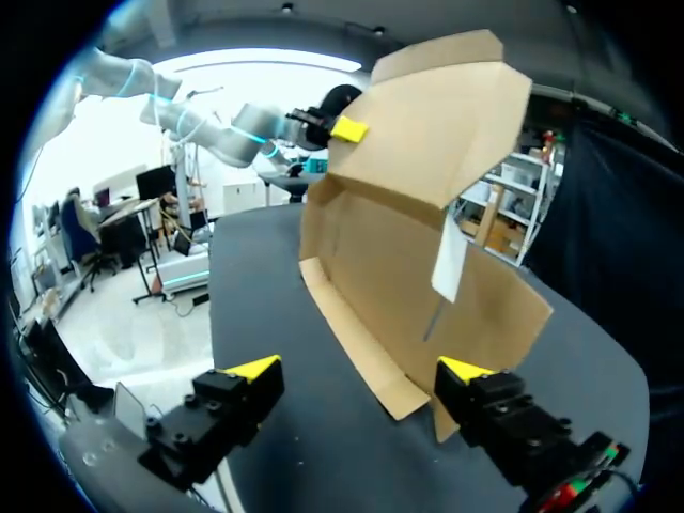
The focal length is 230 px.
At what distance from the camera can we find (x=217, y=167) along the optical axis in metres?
2.24

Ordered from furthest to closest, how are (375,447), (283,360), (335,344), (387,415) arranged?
1. (335,344)
2. (283,360)
3. (387,415)
4. (375,447)

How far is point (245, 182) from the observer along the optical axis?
2.38m

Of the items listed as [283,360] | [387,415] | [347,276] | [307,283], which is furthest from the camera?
[307,283]

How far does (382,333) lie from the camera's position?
0.24 metres

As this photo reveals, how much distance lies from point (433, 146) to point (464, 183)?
0.139ft

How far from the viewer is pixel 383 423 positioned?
164 mm

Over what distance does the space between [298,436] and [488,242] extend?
2858 mm

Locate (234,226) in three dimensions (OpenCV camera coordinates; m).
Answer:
(-0.345, -0.137, 0.551)

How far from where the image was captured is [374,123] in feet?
0.63

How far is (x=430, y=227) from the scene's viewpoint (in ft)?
0.57

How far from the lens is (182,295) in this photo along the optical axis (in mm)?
1355

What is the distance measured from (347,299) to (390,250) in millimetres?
113

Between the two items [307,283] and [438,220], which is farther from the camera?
[307,283]

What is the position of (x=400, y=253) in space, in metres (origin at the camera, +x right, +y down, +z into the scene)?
(0.041, -0.020, 0.209)

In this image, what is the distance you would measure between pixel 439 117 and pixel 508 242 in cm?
272.0

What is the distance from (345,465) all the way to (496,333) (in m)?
0.15

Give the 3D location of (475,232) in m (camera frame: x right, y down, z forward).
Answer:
(1.534, -0.553, 2.599)

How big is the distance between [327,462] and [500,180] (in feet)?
9.33

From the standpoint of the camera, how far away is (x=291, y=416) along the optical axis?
0.16 meters

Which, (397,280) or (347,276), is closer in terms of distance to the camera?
(397,280)

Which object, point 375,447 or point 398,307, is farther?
point 398,307

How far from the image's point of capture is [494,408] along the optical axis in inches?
2.21
